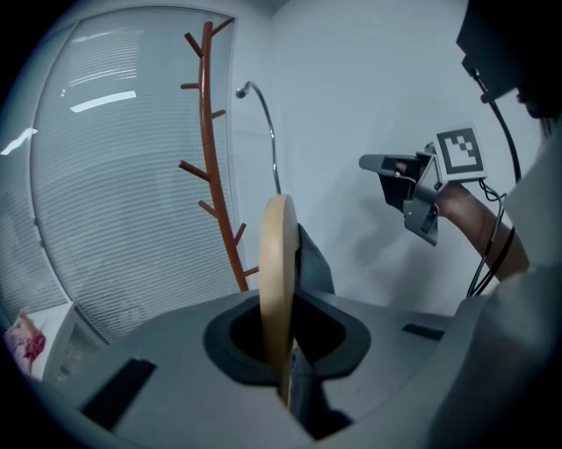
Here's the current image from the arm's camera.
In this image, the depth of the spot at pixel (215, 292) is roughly 65 cm.
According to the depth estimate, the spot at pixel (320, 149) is 51 cm from the camera.
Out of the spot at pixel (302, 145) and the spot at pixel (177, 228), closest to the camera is the spot at pixel (177, 228).
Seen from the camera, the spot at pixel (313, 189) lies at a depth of 57 cm.
